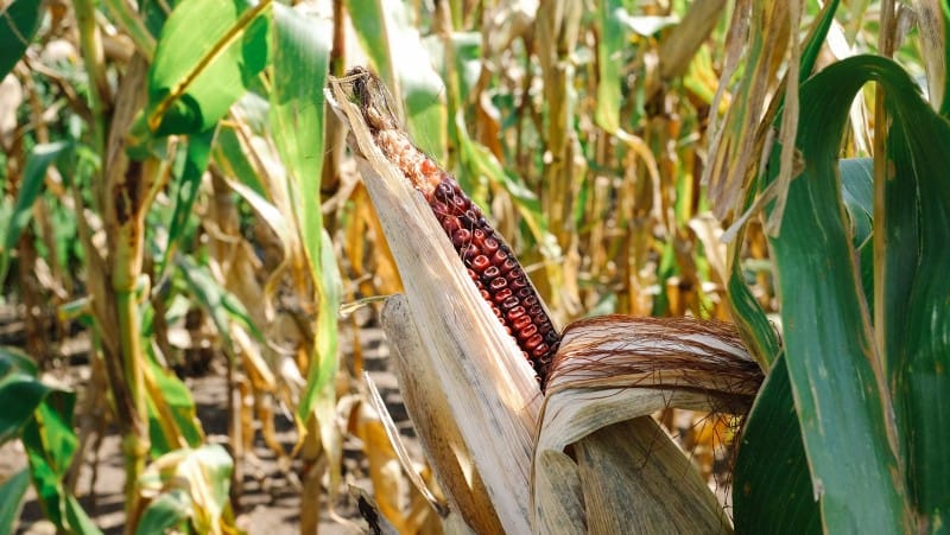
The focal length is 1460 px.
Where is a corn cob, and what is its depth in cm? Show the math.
Location: (463, 229)
Edge pixels: (352, 70), (551, 357)
Size in the image = √((551 − 352)² + (357 − 70)²) = 349 px
Real size ≈ 16.0 cm
Depth = focal length × real size / size in the image = 1460 × 16.0 / 349 = 66.9 cm
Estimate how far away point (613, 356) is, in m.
0.628
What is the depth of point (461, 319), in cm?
65.4
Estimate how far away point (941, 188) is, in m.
0.562
